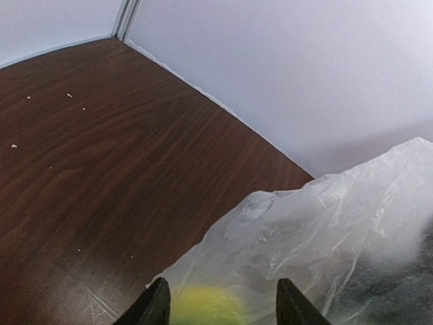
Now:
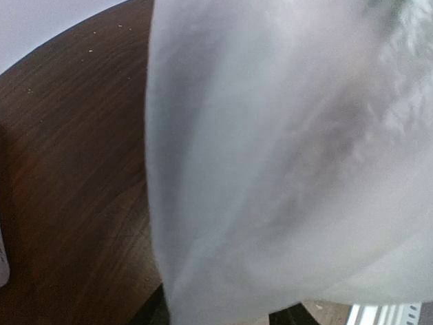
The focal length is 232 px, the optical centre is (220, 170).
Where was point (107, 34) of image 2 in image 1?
[46, 108]
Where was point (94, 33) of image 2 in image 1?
[28, 98]
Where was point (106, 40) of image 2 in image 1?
[43, 124]
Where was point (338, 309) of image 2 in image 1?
out of view
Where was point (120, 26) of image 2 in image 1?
[69, 96]
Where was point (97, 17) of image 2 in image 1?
[42, 61]
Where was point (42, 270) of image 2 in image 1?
out of view
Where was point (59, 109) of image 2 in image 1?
out of view
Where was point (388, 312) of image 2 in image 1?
out of view
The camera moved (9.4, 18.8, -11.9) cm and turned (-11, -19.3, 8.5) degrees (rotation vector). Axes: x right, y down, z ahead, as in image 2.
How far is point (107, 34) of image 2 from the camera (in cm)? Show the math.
Match in image 1: (46, 108)
Lens distortion: too large to triangulate
Depth by eye ≈ 39.2 cm
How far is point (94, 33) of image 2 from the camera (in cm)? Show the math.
Match in image 1: (28, 98)
Lens distortion: too large to triangulate
Depth by eye ≈ 39.1 cm
